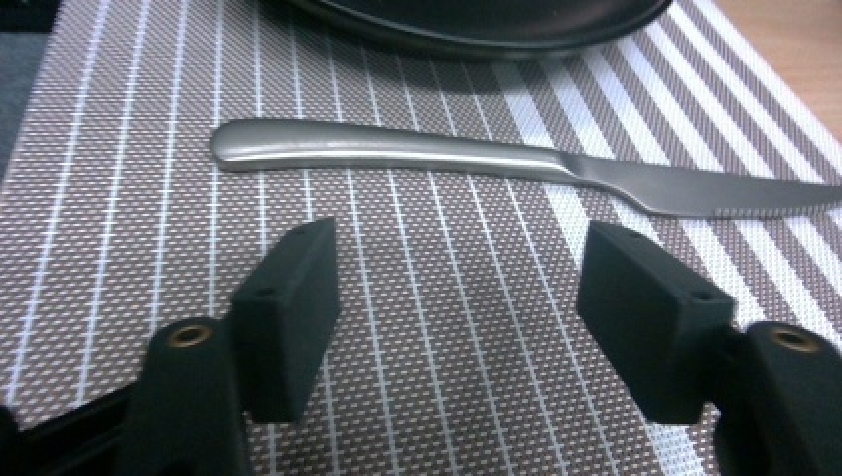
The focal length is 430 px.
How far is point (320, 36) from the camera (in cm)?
16.5
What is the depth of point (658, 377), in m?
0.072
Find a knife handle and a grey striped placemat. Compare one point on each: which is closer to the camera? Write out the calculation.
Knife handle: pixel (255, 143), depth ≈ 12.6 cm
Grey striped placemat: pixel (469, 387), depth ≈ 10.6 cm
Depths: 10.6 < 12.6
Closer: grey striped placemat
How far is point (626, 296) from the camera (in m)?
0.081
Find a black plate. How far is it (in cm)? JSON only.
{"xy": [582, 18], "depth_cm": 16.7}
